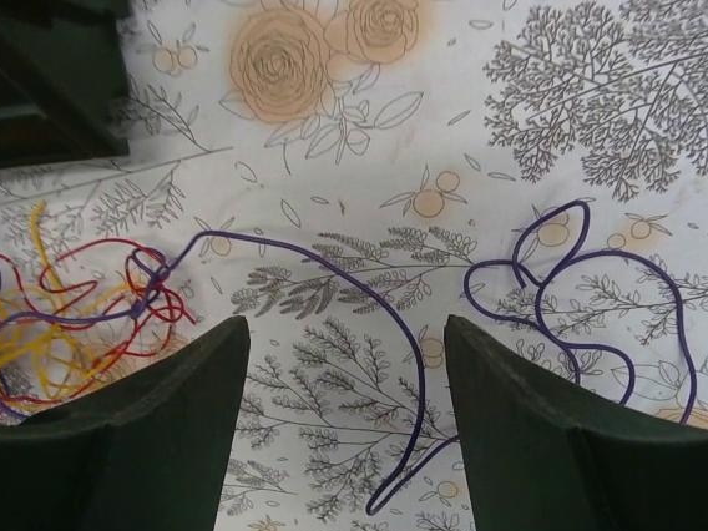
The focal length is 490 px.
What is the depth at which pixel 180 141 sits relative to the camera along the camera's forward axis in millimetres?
200

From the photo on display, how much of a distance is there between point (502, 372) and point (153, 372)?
7.0 cm

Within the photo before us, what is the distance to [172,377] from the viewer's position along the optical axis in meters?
0.09

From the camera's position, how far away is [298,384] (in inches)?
8.66

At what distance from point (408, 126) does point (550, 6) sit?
0.06 metres

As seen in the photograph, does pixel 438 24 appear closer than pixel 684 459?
No

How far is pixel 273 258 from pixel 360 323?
4.6cm

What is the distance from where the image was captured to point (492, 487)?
10.0 cm

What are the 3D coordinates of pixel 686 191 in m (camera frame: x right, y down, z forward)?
(0.117, -0.026, 0.171)

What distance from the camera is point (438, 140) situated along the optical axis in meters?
0.18

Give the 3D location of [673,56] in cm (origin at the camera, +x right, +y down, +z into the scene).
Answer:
(10.6, -6.9, 16.1)

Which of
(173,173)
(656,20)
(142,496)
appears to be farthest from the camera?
(173,173)

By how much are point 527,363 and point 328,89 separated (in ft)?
0.42

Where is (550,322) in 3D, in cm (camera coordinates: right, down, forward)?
(7.7, 2.2, 19.2)

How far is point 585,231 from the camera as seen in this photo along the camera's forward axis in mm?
181

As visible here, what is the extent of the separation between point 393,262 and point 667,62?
116 millimetres

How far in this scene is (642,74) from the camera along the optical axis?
0.16 metres

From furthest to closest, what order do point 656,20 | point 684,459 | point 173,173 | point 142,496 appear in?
point 173,173 > point 656,20 > point 142,496 > point 684,459

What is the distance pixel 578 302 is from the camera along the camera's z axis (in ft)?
0.62

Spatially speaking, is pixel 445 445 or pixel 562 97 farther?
pixel 445 445

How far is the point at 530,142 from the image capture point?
176 mm

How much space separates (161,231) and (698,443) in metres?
0.21

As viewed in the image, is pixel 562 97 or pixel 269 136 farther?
pixel 269 136
